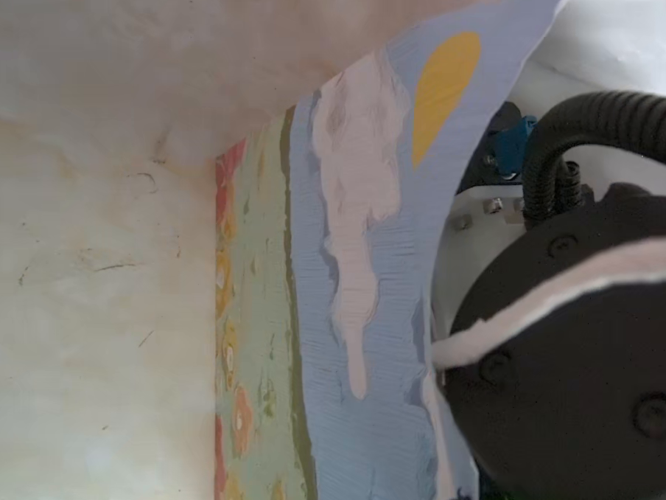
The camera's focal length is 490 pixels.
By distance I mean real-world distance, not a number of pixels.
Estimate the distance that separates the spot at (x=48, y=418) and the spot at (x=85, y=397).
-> 0.6 in
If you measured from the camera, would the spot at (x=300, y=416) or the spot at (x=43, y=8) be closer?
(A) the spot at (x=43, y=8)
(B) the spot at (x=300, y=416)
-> (B)
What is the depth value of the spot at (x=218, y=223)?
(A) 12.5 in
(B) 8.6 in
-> (A)
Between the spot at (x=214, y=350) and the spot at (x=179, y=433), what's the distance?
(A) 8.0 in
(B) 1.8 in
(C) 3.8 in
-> (B)
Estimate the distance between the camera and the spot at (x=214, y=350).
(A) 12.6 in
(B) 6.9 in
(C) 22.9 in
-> (A)
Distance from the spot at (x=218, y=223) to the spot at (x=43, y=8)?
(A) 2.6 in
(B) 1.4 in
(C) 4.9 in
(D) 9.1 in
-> (C)
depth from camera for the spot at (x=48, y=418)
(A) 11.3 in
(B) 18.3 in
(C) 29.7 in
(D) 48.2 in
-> (A)
